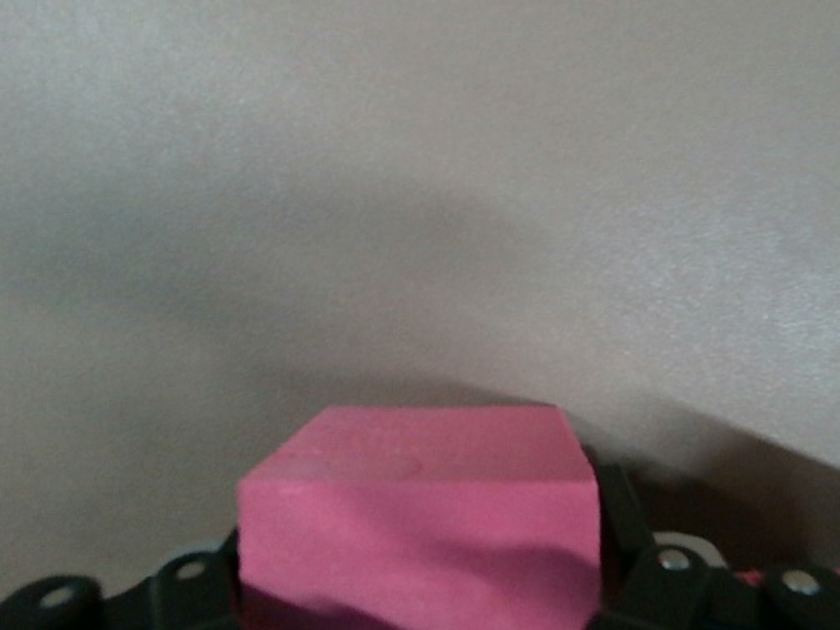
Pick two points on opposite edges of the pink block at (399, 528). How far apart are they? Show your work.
Real span: about 5.9 cm
Endpoints: (240, 528), (599, 528)
Span in pixels = 599 - 240 = 359 px
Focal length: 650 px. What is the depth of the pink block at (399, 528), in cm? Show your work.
Distance from the camera = focal length * real span / span in pixels = 650 * 5.9 / 359 = 10.7 cm
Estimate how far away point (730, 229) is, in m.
0.163
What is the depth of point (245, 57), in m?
0.164
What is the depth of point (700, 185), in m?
0.164
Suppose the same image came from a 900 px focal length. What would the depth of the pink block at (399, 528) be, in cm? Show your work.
Distance from the camera = focal length * real span / span in pixels = 900 * 5.9 / 359 = 14.8 cm
